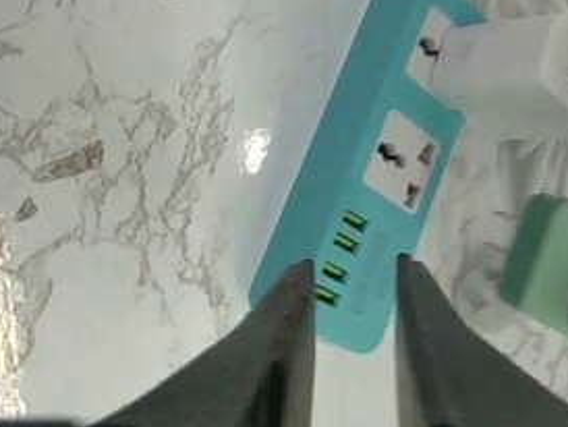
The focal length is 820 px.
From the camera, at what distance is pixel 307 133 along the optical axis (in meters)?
0.339

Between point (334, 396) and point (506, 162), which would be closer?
point (334, 396)

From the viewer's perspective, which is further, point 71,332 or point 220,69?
point 220,69

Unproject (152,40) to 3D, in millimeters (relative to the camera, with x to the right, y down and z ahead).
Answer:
(-47, -62, 295)

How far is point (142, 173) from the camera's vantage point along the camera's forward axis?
29.7 cm

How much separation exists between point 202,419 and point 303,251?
23.3 centimetres

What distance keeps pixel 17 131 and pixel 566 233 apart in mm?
182

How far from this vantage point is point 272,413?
3.27 inches

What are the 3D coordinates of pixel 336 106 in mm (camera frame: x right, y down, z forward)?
(22, -44, 337)

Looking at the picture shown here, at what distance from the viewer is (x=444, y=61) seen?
0.333 metres

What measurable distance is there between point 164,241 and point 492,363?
22.1 centimetres

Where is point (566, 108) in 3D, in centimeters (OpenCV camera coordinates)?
(10.9, -4.0, 30.4)

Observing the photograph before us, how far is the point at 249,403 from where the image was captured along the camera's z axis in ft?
0.281

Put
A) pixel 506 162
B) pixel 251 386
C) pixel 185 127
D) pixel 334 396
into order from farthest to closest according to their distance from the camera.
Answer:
pixel 506 162 → pixel 334 396 → pixel 185 127 → pixel 251 386

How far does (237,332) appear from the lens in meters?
0.109

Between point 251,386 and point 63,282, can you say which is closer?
point 251,386

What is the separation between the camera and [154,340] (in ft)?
1.003

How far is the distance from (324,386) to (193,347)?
69 mm

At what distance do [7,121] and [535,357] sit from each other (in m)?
0.309

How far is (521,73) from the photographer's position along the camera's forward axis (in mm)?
299

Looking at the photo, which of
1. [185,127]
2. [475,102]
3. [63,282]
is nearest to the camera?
[63,282]

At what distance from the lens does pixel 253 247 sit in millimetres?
328

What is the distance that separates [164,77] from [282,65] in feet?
0.175
